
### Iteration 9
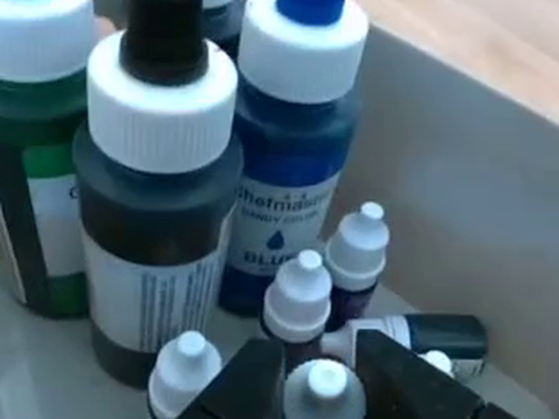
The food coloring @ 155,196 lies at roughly 114 millimeters from the camera.
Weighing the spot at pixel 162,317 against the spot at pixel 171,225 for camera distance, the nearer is the spot at pixel 171,225.

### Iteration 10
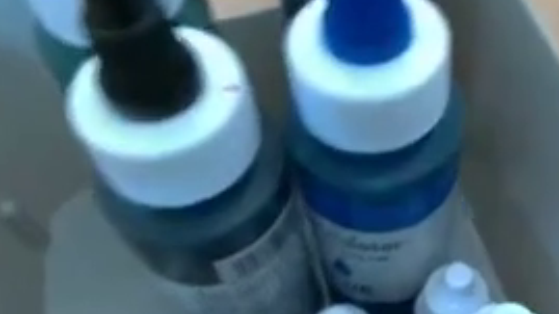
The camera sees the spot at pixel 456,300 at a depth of 135 millimeters.
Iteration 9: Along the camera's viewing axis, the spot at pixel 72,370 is 160 millimeters out.
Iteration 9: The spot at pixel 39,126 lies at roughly 128 millimeters from the camera.
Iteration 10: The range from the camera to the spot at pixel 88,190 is 219 millimeters.
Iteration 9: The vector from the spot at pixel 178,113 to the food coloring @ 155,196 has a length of 18 millimeters.
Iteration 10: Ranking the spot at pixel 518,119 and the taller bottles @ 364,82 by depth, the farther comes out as the spot at pixel 518,119.
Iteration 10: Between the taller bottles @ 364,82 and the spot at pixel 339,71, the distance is 4 millimeters.
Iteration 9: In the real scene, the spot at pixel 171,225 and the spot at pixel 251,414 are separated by 55 millimeters, point to point.
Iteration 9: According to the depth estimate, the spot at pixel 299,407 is 91 millimeters from the camera.
